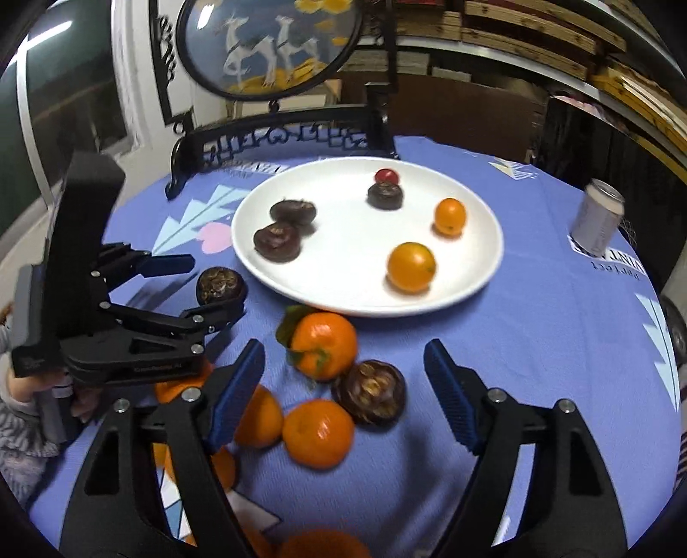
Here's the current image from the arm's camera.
Guess how far pixel (384,346) is from the lens.
Roughly 17 cm
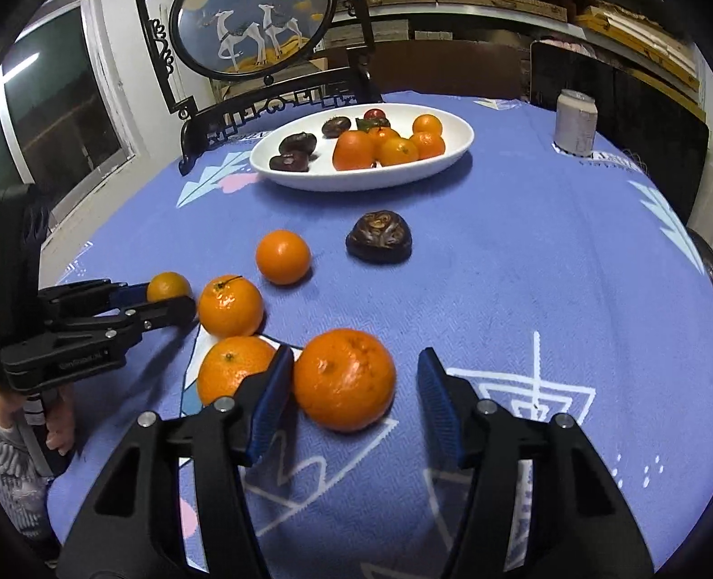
Guess how far pixel (400,423) is from the lens.
Roughly 12 cm
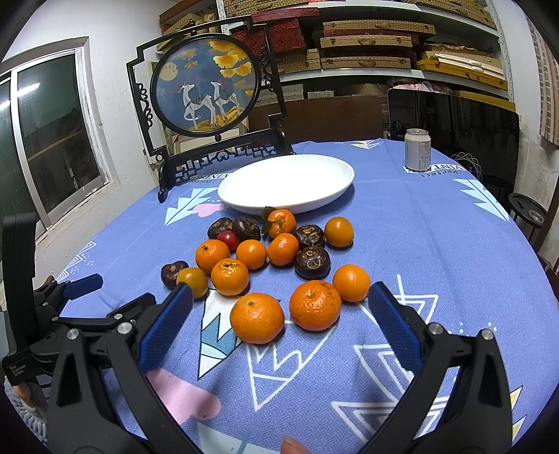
Guess how far pixel (116,176) is from the lens.
Roughly 110 cm
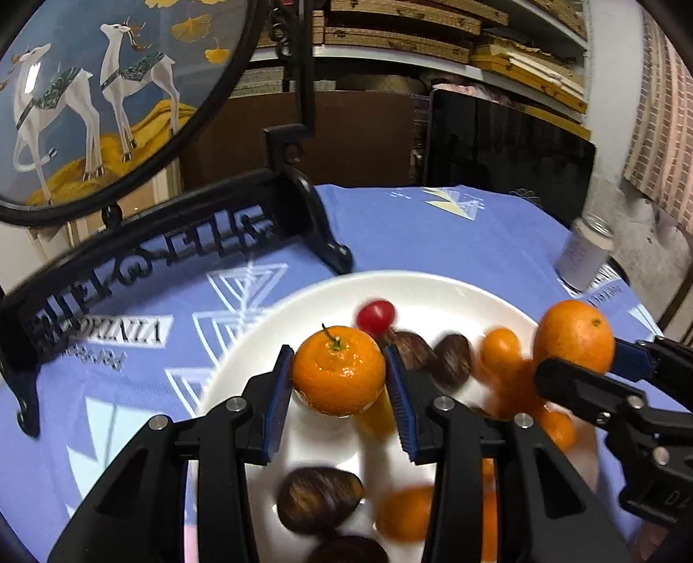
Guess how far pixel (457,142) is from the lens.
Roughly 80 cm
